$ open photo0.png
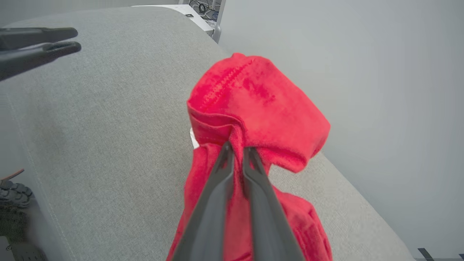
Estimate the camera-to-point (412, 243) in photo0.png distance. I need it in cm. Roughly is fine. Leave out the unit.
51
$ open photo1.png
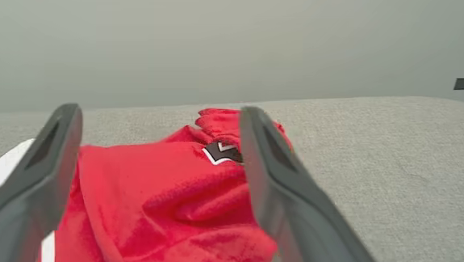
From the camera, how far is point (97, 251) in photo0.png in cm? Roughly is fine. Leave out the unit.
23
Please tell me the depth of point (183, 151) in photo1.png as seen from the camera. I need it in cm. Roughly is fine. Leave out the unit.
33
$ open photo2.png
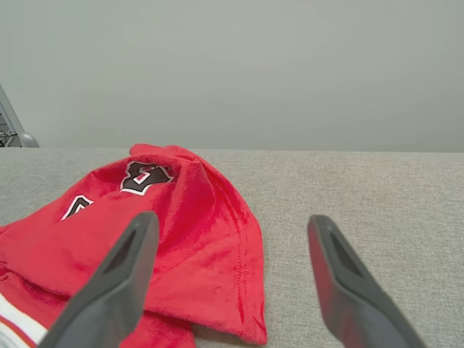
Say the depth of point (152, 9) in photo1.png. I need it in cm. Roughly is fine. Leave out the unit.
58
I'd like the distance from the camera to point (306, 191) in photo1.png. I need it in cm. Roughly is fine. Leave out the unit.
9
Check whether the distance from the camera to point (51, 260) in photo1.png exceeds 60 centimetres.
No
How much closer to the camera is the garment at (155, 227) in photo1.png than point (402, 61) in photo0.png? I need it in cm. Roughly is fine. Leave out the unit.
12
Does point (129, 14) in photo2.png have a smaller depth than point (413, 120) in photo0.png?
No
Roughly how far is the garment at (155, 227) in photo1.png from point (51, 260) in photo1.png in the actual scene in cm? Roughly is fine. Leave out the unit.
7
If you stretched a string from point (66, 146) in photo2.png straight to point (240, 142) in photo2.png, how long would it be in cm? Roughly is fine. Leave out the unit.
42
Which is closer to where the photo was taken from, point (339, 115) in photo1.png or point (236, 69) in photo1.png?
point (339, 115) in photo1.png
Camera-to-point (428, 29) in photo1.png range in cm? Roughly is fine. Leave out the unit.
61
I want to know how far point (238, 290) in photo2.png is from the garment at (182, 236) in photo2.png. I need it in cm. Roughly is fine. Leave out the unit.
7
